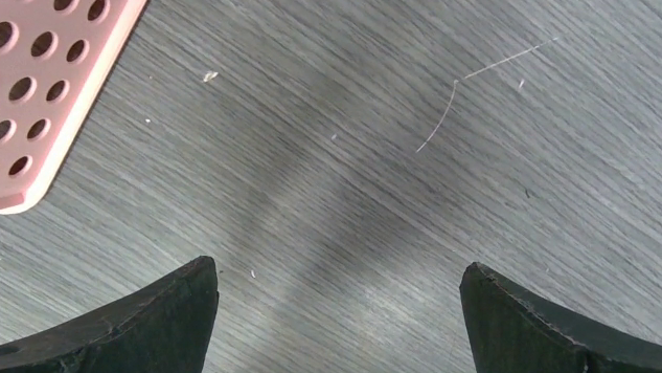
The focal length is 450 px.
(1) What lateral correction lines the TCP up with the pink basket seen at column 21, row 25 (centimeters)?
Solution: left by 8.1 cm
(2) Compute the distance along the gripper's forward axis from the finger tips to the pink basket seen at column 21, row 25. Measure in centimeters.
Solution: 3.1 cm
